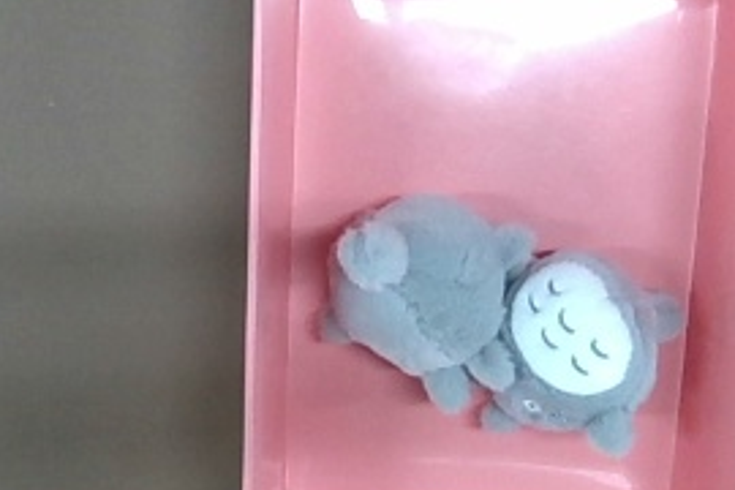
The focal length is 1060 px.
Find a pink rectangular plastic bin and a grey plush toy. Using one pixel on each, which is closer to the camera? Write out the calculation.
Pink rectangular plastic bin: at (597, 88), depth ≈ 55.4 cm
Grey plush toy: at (420, 270), depth ≈ 50.4 cm
Comparison: 50.4 < 55.4
Closer to the camera: grey plush toy
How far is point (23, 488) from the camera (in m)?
0.60
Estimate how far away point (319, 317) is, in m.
0.58
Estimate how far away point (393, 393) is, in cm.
58.9
